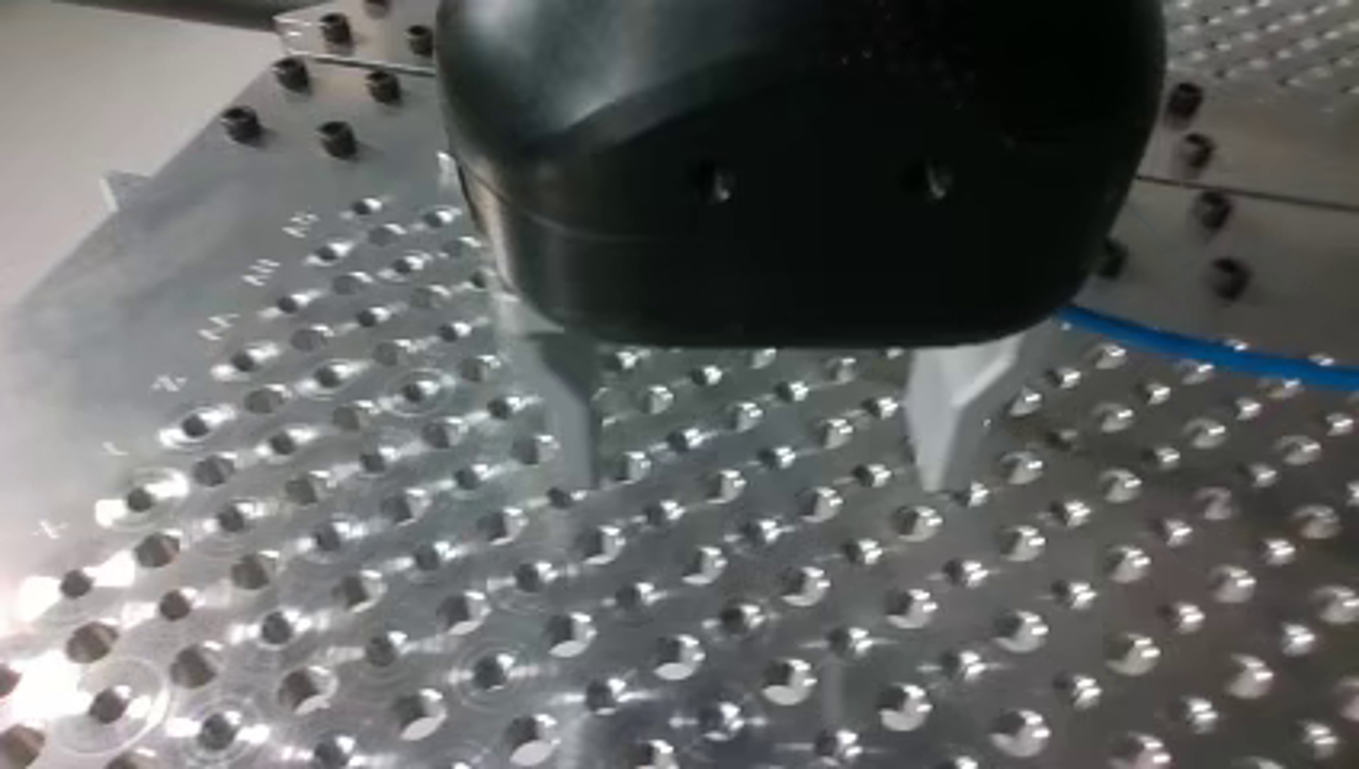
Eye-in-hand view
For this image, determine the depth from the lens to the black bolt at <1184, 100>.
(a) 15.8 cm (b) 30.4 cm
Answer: (b) 30.4 cm
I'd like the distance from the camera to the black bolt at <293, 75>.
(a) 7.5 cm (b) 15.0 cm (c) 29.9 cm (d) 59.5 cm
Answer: (c) 29.9 cm
